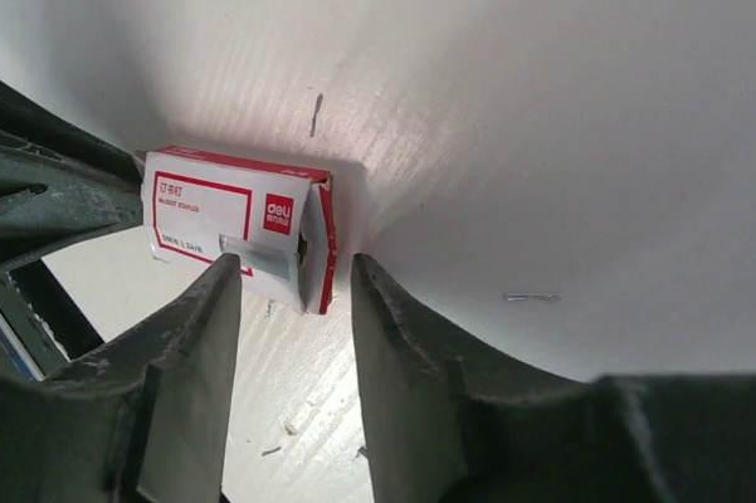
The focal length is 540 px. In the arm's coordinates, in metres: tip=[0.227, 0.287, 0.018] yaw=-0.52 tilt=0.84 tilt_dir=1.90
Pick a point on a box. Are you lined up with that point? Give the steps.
Box: pixel (239, 206)
Going straight down, the gripper lands at: (294, 263)
Offset right in the picture ≈ -0.019 m
Offset up in the picture ≈ 0.013 m
Picture right, in the arm's axes = (cos(yaw), sin(yaw)) = (cos(-0.52), sin(-0.52)) = (0.868, -0.497)
Picture up, in the arm's axes = (-sin(yaw), cos(yaw)) = (0.497, 0.868)
Move = offset right · picture right + offset up · picture up = -0.019 · (0.868, -0.497) + 0.013 · (0.497, 0.868) = (-0.010, 0.021) m
Target = tip + move = (0.227, 0.287) + (-0.010, 0.021) = (0.217, 0.308) m
Length of the move = √((-0.010)² + 0.021²) = 0.023 m
Lined up (within 0.02 m)? 0.023 ≥ 0.02, so no
